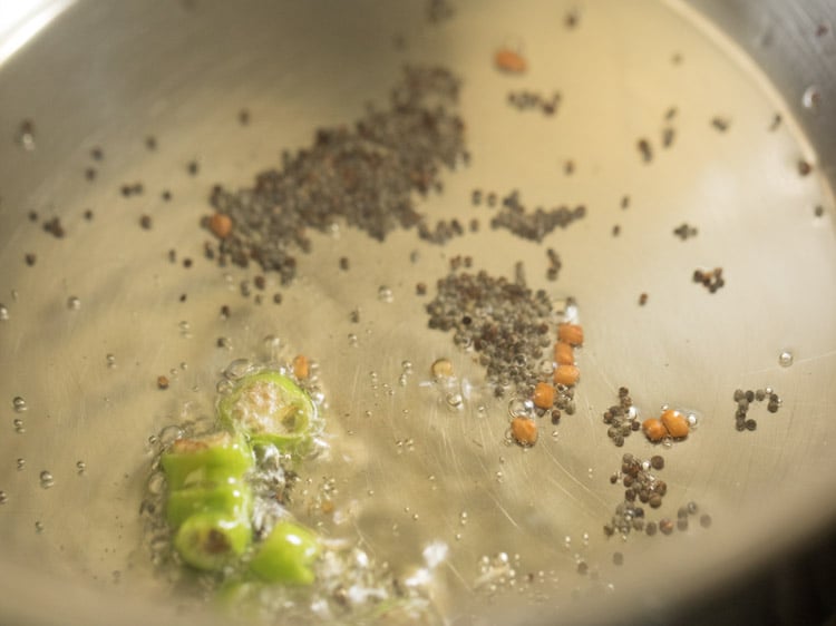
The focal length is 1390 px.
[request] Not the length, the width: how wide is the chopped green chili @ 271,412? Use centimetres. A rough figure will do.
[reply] 1 centimetre
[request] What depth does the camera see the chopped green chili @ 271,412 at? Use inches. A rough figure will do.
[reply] 6 inches
